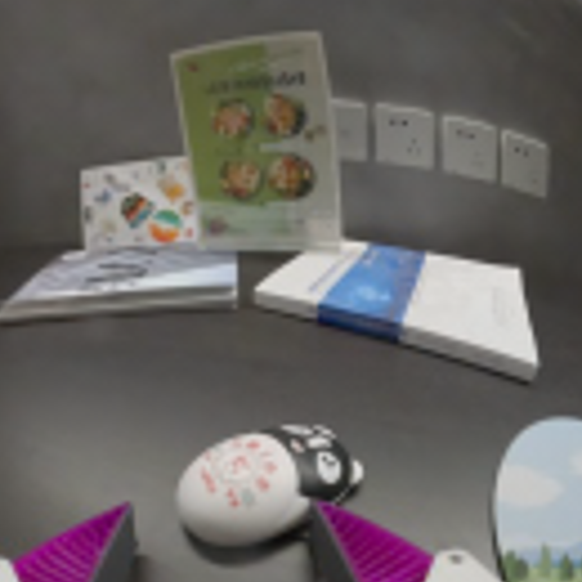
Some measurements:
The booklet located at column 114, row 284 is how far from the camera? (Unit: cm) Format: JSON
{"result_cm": 45.8}
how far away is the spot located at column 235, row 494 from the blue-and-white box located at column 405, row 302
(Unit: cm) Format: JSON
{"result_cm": 29.1}
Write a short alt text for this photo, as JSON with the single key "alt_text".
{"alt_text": "A gripper with magenta fingers near a rounded black-and-white object on a dark table, with booklets and wall sockets behind"}
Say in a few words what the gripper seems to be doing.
Reaching for a black-and-white rounded object
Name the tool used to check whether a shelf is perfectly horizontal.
A spirit level
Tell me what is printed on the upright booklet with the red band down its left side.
The upright booklet's left side is green, not red, and it shows pictures of round dishes of food.
